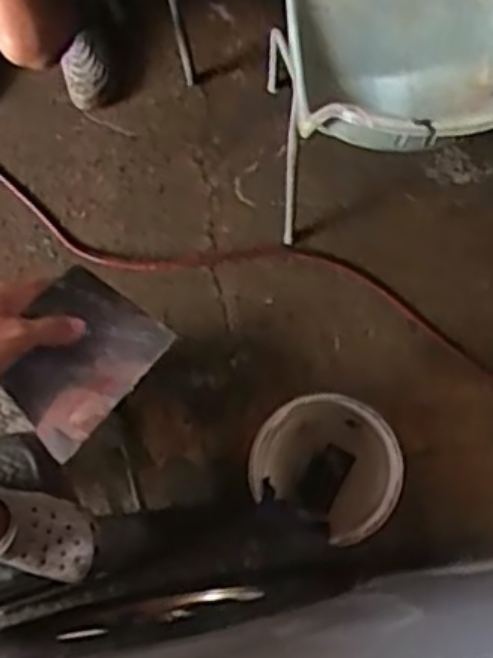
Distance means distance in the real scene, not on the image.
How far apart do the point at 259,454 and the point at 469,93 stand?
81.7 cm

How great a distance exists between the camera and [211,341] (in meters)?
2.103

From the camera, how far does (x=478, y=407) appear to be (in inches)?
78.01

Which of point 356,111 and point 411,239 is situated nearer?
point 356,111

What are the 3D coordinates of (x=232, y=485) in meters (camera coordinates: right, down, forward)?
(-0.032, 0.361, 2.000)

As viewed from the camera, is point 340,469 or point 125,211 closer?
point 340,469

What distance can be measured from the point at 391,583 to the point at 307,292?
0.796 meters

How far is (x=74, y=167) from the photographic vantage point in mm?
2115

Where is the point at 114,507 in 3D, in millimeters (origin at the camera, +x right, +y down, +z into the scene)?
(-273, 374, 1845)

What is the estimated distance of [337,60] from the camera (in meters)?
1.691

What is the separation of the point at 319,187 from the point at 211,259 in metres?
0.303

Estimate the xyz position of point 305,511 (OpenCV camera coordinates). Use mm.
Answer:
(131, 402, 1900)

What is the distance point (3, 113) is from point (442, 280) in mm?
1101

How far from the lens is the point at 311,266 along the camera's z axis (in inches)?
80.41

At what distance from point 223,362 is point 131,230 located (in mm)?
381

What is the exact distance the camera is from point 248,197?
2.065 m

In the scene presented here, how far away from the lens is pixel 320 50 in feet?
5.645

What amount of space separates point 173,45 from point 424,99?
70.5 cm

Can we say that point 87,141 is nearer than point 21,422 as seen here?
No

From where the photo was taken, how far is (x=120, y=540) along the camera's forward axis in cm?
193.2

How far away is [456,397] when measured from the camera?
6.516 feet

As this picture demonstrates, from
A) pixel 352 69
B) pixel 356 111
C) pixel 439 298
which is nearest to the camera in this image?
pixel 356 111

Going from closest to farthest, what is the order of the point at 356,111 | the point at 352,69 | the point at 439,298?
the point at 356,111
the point at 352,69
the point at 439,298
